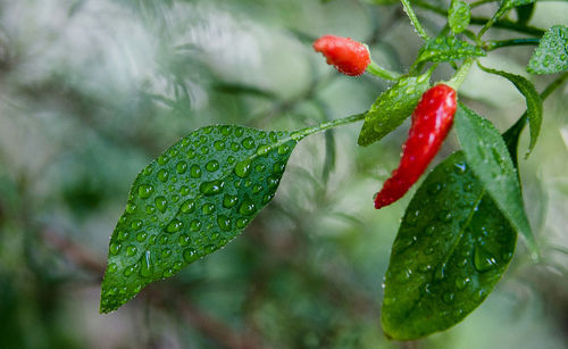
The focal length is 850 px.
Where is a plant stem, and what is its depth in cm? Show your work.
Location: (327, 125)
Opposite edges: (291, 135), (366, 114)
Apparent size = sqrt((366 - 291)^2 + (135 - 114)^2) = 78 px
True size ≈ 1.7 cm
Distance from the camera = focal length * true size / apparent size = 850 * 1.7 / 78 = 18.5 cm
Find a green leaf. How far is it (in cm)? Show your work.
Location: (191, 205)
Opposite edges: (102, 287), (286, 132)
Apparent size = sqrt((286 - 102)^2 + (287 - 132)^2) = 241 px
True size ≈ 4.8 cm
Distance from the camera = focal length * true size / apparent size = 850 * 4.8 / 241 = 16.9 cm
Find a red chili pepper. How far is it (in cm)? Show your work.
Location: (420, 142)
Opposite edges: (377, 208), (449, 86)
Apparent size = sqrt((449 - 377)^2 + (208 - 86)^2) = 142 px
True size ≈ 2.7 cm
Distance from the camera = focal length * true size / apparent size = 850 * 2.7 / 142 = 16.2 cm
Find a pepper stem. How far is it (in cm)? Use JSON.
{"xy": [382, 72], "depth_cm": 18.2}
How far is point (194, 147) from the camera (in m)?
0.17
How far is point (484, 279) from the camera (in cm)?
17.8
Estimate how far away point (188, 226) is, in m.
0.17
